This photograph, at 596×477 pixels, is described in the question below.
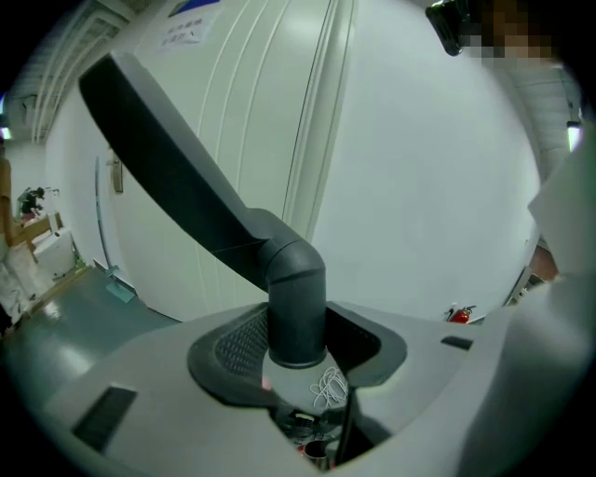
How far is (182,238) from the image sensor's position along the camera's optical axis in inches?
18.76

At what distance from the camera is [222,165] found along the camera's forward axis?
39.0 centimetres

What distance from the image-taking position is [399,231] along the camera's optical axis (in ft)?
1.532

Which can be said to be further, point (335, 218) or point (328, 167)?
point (335, 218)

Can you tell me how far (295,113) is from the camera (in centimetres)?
33.9

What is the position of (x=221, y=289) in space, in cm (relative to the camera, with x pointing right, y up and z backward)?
(-34.9, -24.0, -57.5)

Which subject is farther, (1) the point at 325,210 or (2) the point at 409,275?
(2) the point at 409,275

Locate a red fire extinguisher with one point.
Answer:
(458, 316)

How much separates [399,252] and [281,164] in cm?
55.0

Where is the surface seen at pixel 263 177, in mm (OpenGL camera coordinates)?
(-108, 185, -412)

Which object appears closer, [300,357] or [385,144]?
[300,357]

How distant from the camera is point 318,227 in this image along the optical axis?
464mm

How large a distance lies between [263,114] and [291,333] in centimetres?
51.1

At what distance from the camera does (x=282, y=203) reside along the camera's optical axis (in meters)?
0.445

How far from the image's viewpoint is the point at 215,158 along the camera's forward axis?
1.248ft

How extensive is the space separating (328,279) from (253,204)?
0.390 m

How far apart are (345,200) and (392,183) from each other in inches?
7.22

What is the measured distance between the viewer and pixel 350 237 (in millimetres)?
476
